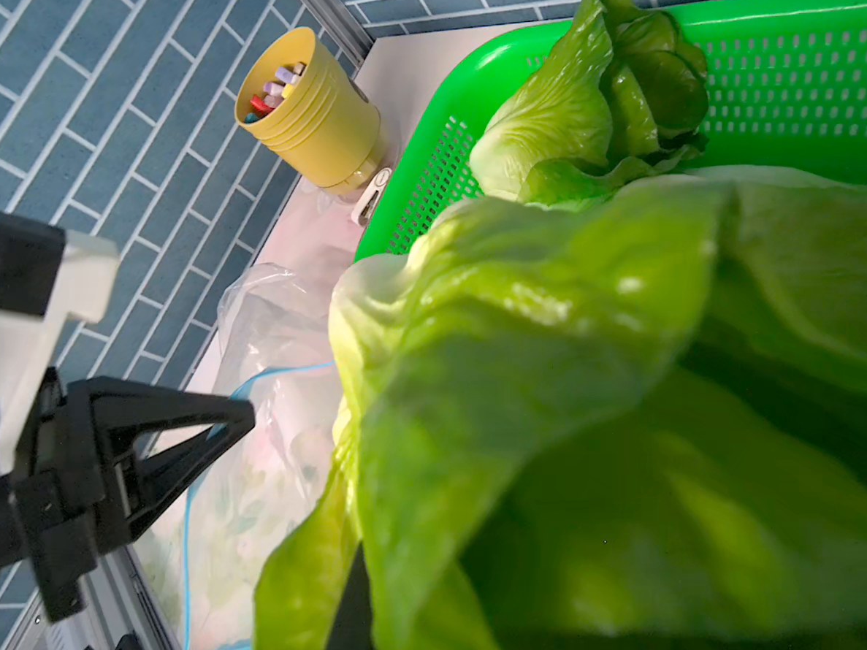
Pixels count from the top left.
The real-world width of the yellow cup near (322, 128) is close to 10.2 cm.
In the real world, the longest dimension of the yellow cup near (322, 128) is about 17.3 cm.
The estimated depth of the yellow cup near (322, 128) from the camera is 50.2 cm.
